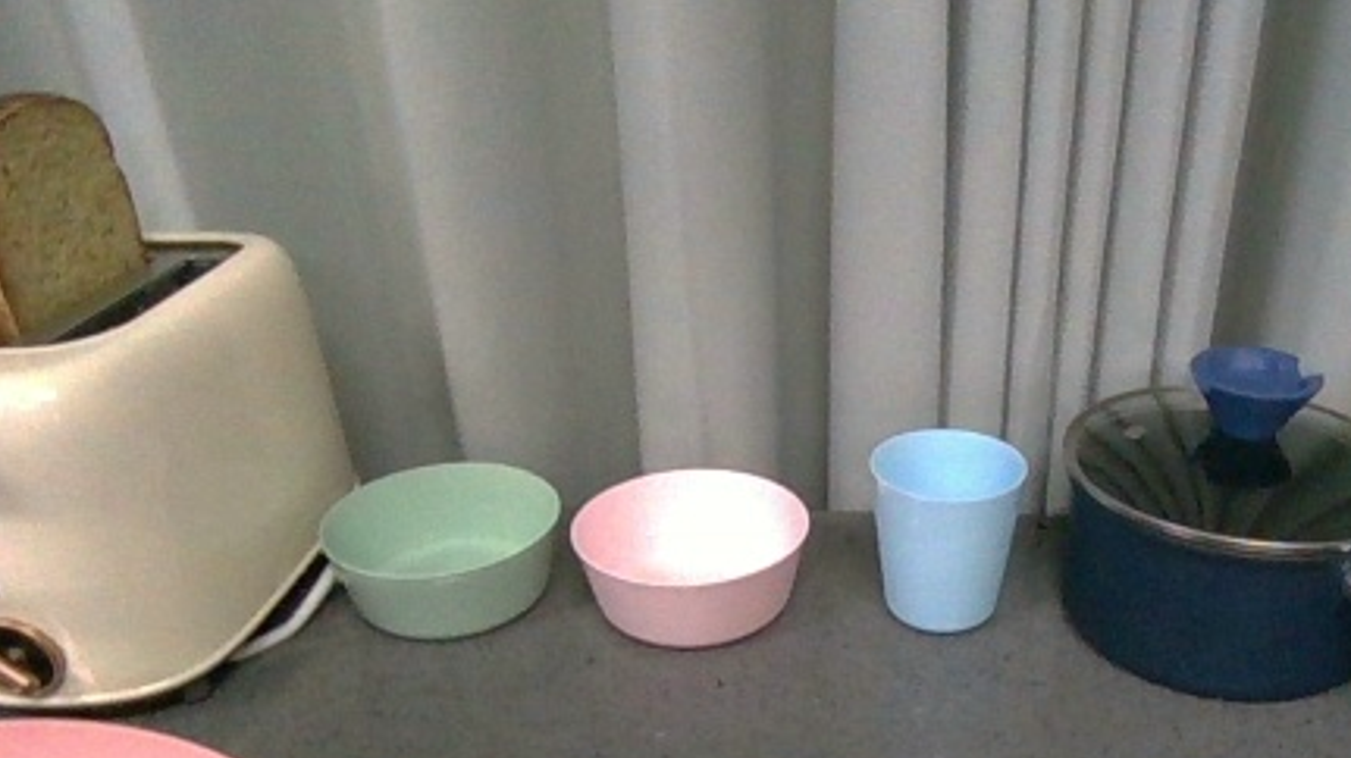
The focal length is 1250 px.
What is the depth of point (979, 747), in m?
0.544
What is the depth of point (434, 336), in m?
0.690
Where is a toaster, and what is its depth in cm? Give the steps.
Pixel: (98, 499)
Edge pixels: (59, 334), (180, 686)
Size in pixels = √((180 - 59)² + (686 - 334)²) = 372 px
Real size ≈ 15.5 cm
Distance from the camera = focal length × real size / size in pixels = 1250 × 15.5 / 372 = 52.1 cm
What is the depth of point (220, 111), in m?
0.623
